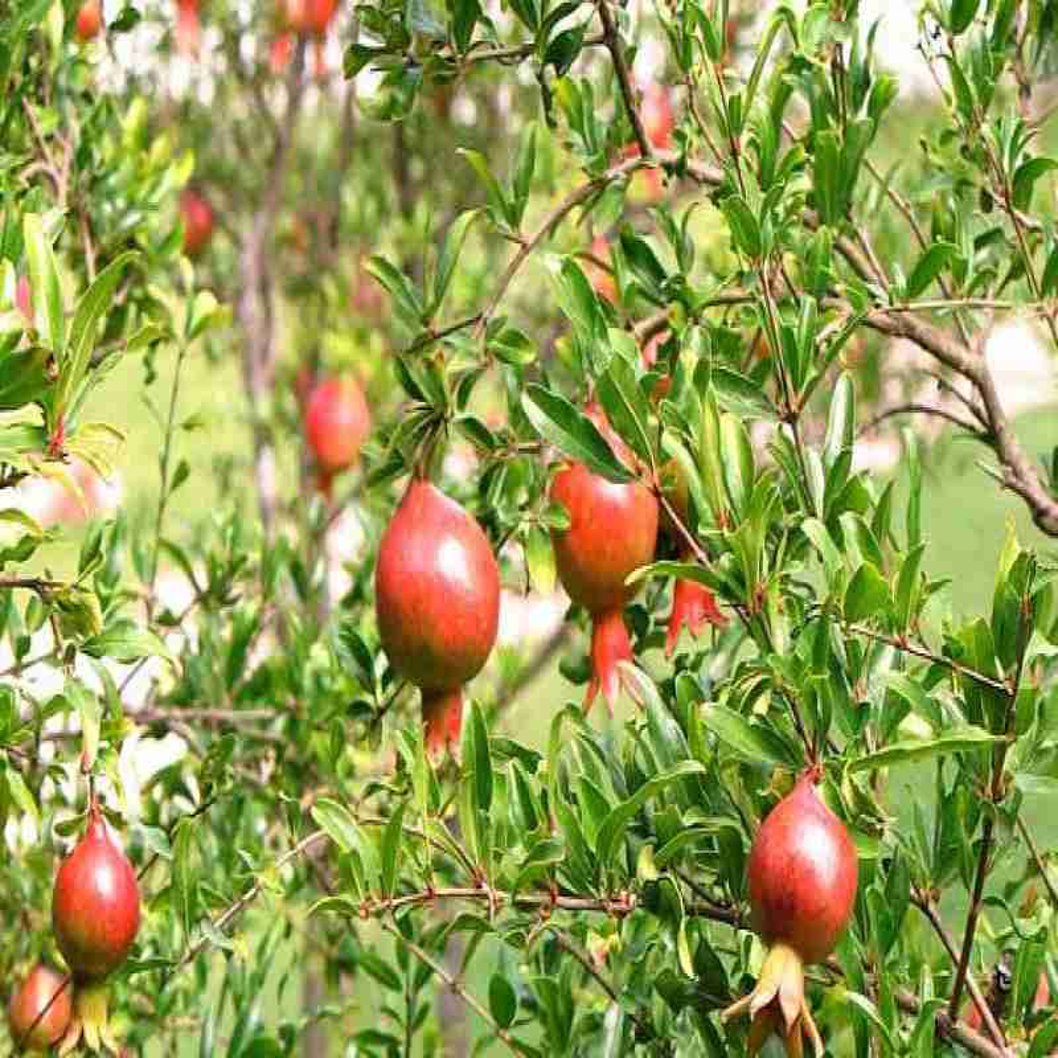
Query: For a 8 cm opening, is the pomegranate skin near (x=435, y=593) narrow enough? (Y/N)
Result: Y
Query: How long is the pomegranate skin near (x=435, y=593) from one end to the other? Answer in a sentence.
Result: My estimate is 6.1 cm.
Query: What's the length of the vector from the pomegranate near (x=605, y=556) to the green leaf near (x=927, y=747)? Tell me briefly.
Result: Roughly 14.6 cm in a straight line.
Query: Jaw opening for the pomegranate near (x=605, y=556)? Tell me briefly.
Result: Maybe 2.9 cm.
Query: Estimate which is larger: the pomegranate near (x=605, y=556) or the pomegranate calyx near (x=607, y=656). Answer in a sentence.
Result: It'd be the pomegranate.
